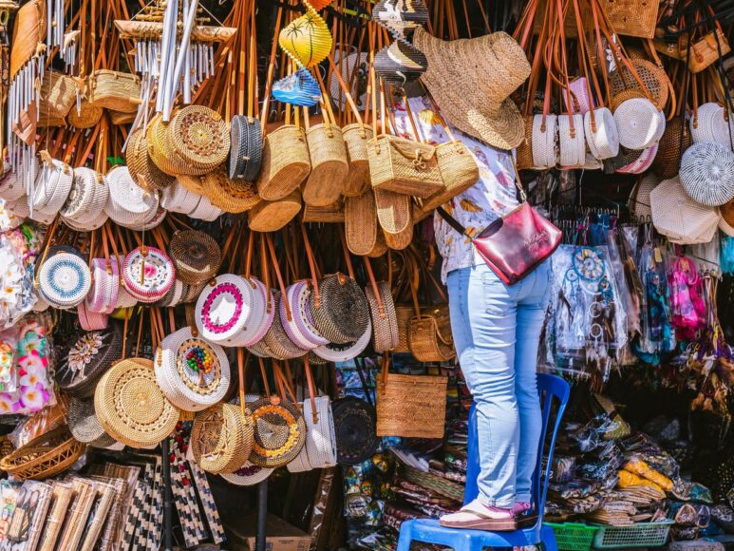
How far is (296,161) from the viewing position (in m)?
5.07

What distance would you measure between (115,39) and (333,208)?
1171mm

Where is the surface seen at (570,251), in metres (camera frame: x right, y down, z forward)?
(0.94, -0.11, 6.21)

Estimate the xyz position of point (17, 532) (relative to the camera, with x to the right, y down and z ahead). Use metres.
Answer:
(-1.43, 1.05, 5.48)

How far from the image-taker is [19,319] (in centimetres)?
555

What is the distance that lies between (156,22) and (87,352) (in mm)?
1465

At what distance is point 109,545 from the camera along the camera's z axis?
5.62 m

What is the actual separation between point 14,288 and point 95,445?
0.81m

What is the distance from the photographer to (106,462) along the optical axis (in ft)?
19.8

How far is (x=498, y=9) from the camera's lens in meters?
6.41

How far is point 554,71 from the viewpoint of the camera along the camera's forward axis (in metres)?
6.04

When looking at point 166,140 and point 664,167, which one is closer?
point 166,140

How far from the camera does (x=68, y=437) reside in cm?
583

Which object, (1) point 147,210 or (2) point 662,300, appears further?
(2) point 662,300

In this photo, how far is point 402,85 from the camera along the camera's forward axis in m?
5.31

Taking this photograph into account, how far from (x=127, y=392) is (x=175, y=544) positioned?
92 centimetres

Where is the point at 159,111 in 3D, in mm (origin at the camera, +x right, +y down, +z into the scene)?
(-780, -617, 5031)

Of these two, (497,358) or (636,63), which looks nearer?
(497,358)

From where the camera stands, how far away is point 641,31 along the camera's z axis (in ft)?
19.9

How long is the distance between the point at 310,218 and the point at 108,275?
860mm

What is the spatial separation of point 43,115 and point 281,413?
1.59 m
